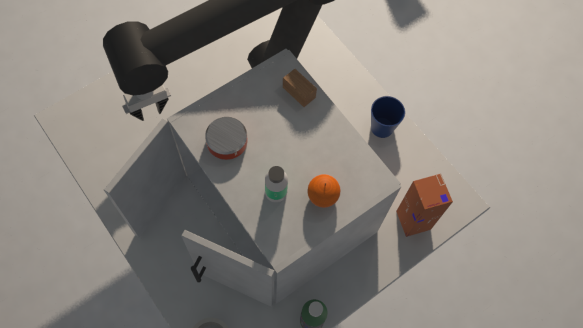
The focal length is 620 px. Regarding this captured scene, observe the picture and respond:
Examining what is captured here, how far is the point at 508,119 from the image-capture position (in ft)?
8.042

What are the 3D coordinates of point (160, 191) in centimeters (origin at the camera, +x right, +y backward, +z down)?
(-31.3, -147.2, 6.6)

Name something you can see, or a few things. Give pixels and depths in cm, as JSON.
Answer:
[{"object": "block", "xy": [299, 87], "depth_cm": 129.1}, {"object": "can", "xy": [226, 138], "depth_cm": 124.6}, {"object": "bottle", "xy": [276, 184], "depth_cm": 115.9}, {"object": "box", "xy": [423, 204], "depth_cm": 134.9}]

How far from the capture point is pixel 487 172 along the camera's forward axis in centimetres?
235.7

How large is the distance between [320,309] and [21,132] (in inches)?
62.30

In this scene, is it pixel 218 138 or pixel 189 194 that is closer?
pixel 218 138

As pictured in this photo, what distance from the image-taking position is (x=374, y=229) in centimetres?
147.4

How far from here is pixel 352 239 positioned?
1.396m

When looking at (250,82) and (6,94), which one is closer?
(250,82)

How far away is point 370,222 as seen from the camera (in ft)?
4.489

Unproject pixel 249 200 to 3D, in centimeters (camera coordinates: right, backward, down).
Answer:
(-8.4, -123.2, 7.2)

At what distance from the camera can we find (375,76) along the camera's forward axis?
8.243 ft

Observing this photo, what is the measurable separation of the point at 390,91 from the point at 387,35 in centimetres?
27.1

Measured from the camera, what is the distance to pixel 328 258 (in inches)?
54.86

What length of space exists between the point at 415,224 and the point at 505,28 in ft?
4.988

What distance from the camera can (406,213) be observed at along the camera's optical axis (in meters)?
1.474

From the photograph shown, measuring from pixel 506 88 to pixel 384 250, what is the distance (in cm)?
129.1
